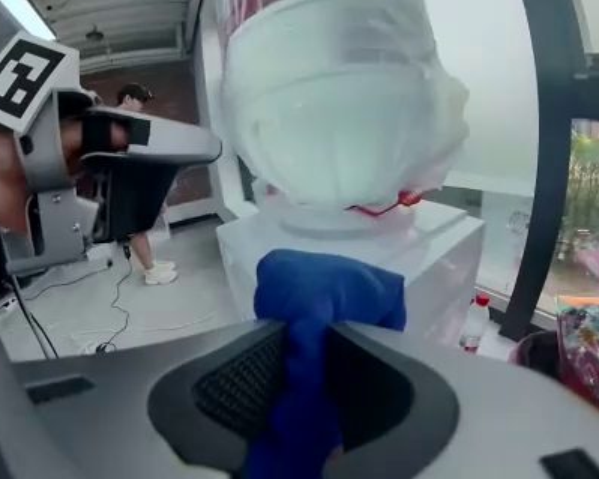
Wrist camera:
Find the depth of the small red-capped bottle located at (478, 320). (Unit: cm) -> Around 44.0cm.
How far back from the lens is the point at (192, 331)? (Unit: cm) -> Around 142.0cm.
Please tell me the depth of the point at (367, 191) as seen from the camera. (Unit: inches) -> Around 8.2in.
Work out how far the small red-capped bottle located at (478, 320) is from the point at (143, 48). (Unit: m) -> Around 4.165m.
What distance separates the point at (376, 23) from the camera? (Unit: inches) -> Around 4.9in.
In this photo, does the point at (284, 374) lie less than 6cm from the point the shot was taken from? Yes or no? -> No.
